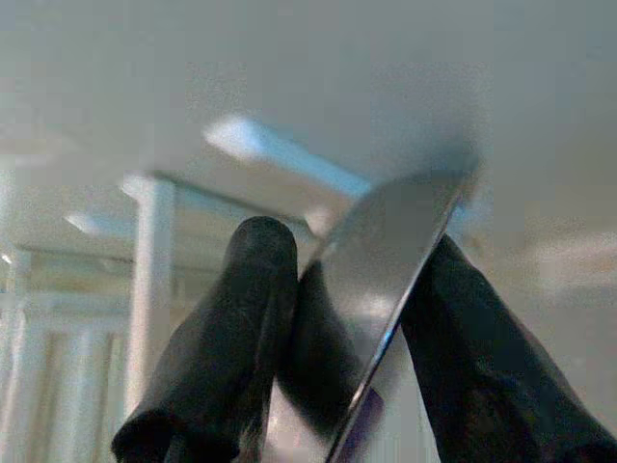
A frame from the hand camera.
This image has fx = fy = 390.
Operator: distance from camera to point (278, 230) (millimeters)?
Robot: 89 mm
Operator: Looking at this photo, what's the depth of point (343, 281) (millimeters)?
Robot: 78 mm
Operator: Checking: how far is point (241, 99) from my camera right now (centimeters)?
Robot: 9.0 cm
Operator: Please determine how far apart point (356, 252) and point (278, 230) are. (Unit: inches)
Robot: 0.7 in
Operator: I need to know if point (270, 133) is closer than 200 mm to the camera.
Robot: yes
